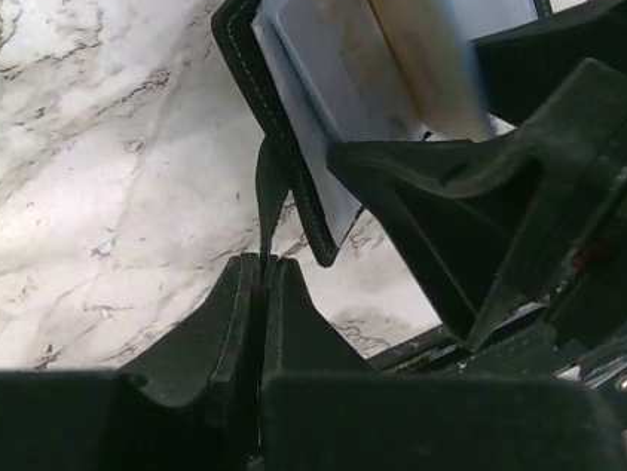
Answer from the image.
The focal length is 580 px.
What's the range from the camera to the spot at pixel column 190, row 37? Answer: roughly 21.2 cm
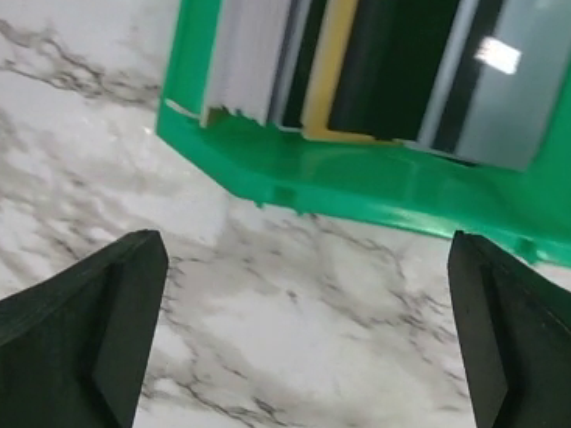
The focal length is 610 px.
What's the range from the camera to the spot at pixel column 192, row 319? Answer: roughly 31.9 cm
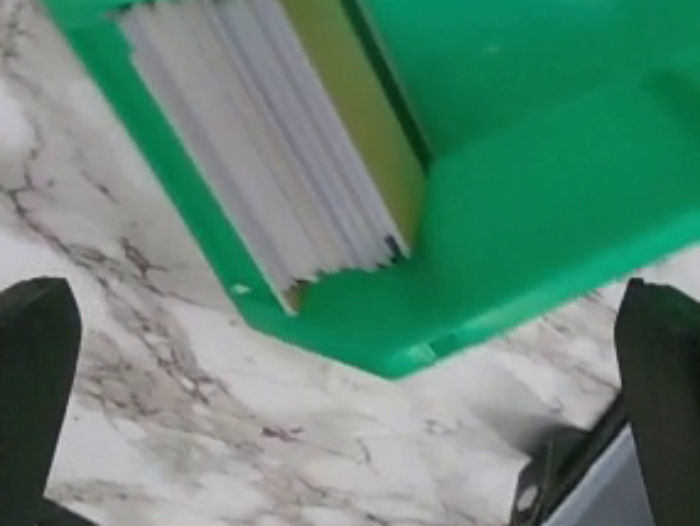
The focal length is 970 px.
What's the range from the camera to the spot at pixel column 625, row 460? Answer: roughly 37.0 cm
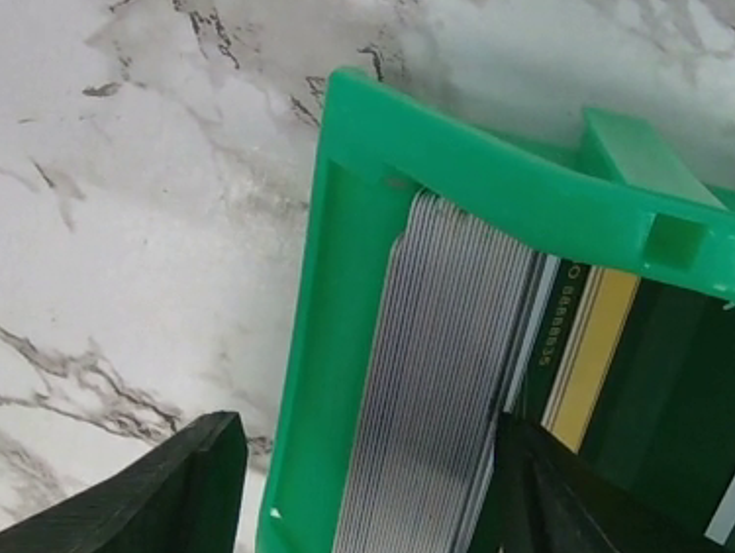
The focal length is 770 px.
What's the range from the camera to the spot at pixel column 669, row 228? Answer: roughly 9.6 cm
